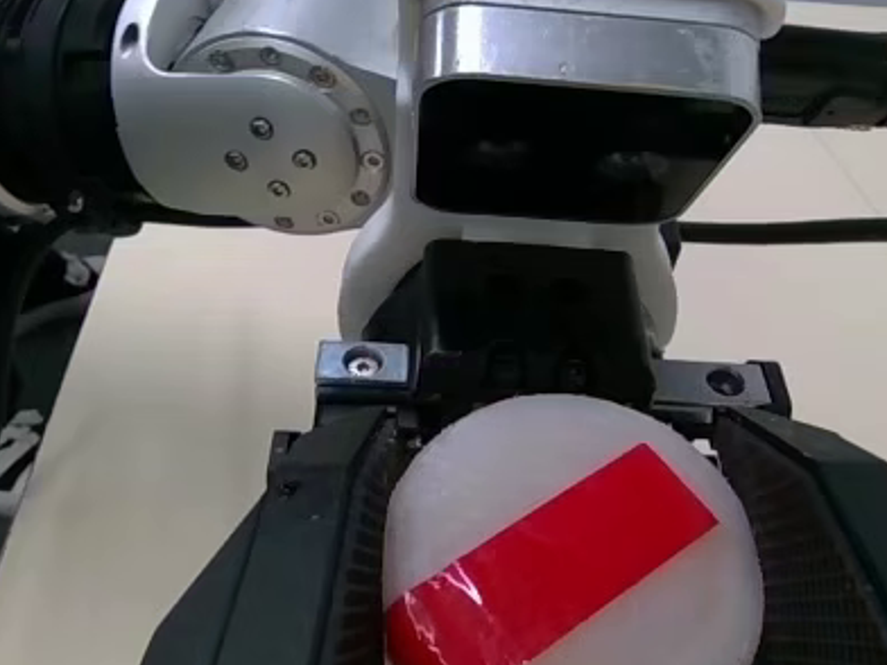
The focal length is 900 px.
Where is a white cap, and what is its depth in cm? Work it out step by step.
Location: (569, 600)
Endpoints: (385, 603), (761, 603)
Size in pixels = 761 - 385 = 376 px
Actual size ≈ 3.5 cm
Distance from the camera = focal length × actual size / size in pixels = 900 × 3.5 / 376 = 8.4 cm
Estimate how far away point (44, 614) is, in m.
0.27
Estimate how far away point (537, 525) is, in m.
0.09
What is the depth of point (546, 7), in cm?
10.1
